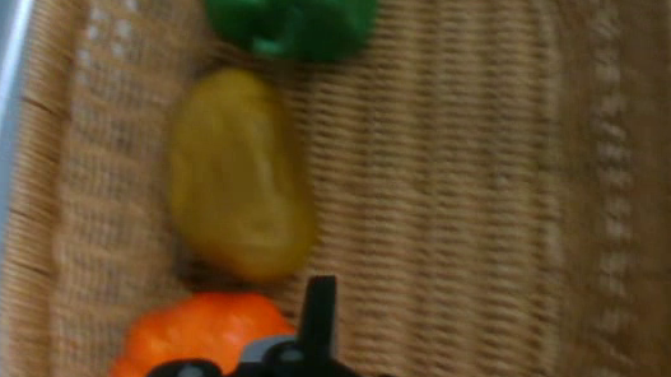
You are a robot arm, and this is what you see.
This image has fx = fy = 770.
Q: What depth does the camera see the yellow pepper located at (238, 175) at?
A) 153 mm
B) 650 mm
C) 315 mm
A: C
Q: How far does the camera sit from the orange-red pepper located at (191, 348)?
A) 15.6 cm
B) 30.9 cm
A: B
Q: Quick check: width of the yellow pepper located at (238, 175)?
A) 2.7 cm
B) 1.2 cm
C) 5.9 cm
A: C
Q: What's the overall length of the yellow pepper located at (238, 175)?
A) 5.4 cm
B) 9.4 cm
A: B
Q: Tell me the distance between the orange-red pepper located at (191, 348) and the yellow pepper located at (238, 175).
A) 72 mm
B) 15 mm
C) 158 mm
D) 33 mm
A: A
